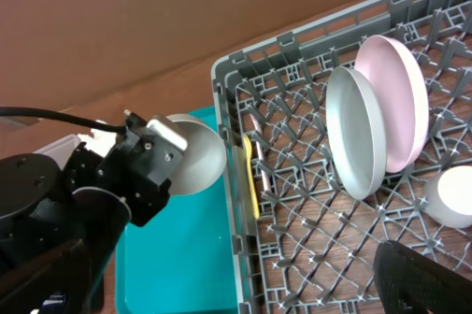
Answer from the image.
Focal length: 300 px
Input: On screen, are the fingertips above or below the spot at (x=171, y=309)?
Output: above
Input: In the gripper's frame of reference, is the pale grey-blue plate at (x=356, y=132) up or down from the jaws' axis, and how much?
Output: down: 94 mm
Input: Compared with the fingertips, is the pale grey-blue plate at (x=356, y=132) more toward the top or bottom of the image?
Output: top
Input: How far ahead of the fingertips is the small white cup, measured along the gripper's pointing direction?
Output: around 223 mm
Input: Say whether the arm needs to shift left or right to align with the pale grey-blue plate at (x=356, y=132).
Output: right
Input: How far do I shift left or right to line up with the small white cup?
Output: right: 268 mm
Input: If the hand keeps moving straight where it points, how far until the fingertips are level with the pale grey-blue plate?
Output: around 333 mm
